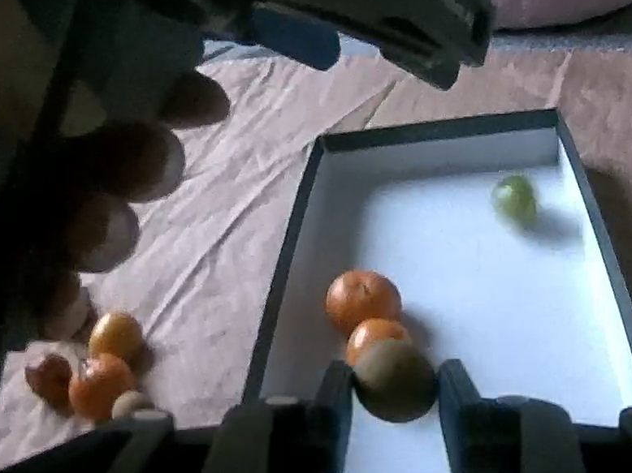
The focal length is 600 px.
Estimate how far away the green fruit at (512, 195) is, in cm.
38.5
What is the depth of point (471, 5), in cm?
15.2
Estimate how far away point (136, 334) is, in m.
0.348
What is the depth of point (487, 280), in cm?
35.4
